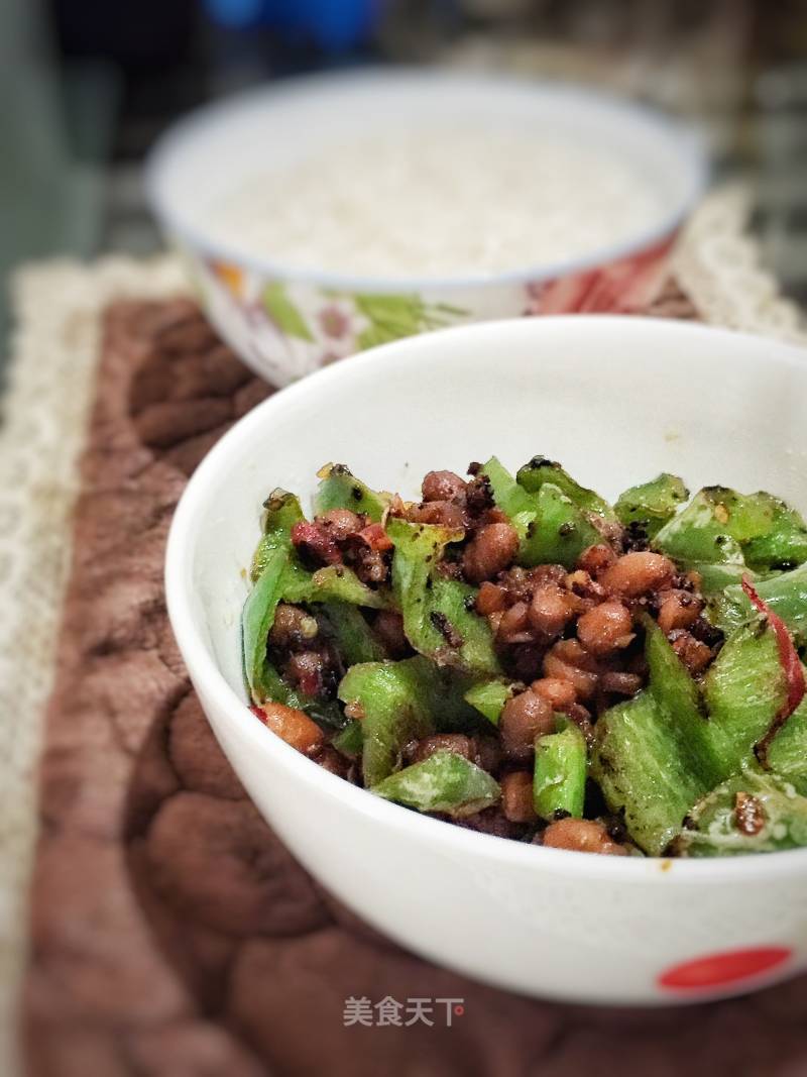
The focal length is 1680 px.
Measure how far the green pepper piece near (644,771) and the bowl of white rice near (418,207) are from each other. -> Measured point to point, the green pepper piece near (644,771) and the bowl of white rice near (418,207) are 16.9 cm apart.
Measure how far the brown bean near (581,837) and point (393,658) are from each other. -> Measured point to point, the brown bean near (581,837) and point (393,658) are 4.4 cm apart.
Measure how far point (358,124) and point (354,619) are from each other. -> Measured point to point, point (358,124) and point (354,619) are 18.6 cm apart.
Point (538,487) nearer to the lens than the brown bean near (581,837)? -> no
